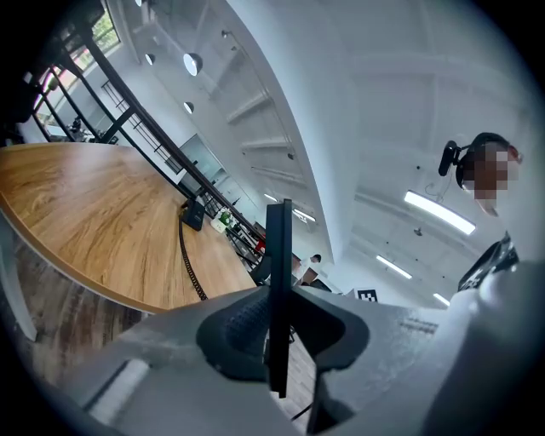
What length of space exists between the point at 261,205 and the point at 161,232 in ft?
20.097

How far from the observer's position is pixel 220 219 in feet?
3.239

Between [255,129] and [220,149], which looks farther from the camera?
[220,149]

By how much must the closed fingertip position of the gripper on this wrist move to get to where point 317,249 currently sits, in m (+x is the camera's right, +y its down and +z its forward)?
(1.754, 1.173, 5.071)

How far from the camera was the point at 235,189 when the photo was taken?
6260 millimetres

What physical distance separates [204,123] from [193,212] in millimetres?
5771

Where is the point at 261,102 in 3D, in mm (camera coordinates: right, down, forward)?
(-402, -3346, 2903)

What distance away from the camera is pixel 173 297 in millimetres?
224

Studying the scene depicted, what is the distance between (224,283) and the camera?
46.7 centimetres

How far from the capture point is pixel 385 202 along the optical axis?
250.9 centimetres

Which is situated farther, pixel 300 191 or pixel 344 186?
pixel 300 191

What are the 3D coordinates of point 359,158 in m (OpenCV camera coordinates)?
(1.896, -1.373, 2.425)

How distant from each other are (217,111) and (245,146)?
1.917 m

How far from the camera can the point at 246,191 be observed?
6517 millimetres

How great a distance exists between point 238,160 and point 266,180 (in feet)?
5.510

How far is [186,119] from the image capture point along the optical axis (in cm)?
393.2

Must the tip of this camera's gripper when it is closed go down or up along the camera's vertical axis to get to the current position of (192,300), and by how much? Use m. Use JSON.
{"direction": "down", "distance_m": 0.155}

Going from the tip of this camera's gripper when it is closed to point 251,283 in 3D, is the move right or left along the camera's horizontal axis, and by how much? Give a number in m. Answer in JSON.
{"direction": "left", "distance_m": 0.143}

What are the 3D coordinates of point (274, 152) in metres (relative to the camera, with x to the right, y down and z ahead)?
(-0.018, -2.354, 4.206)

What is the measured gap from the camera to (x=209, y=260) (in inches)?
20.54

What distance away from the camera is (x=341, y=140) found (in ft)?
6.274

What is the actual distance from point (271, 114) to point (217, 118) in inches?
110.49

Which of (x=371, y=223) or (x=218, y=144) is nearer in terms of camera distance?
(x=371, y=223)

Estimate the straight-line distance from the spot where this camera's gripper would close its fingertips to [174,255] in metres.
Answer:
0.415

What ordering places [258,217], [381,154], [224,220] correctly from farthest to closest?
[258,217], [381,154], [224,220]

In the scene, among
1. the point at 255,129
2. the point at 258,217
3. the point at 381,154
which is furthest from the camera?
the point at 258,217

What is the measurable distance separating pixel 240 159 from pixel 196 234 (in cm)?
611.1
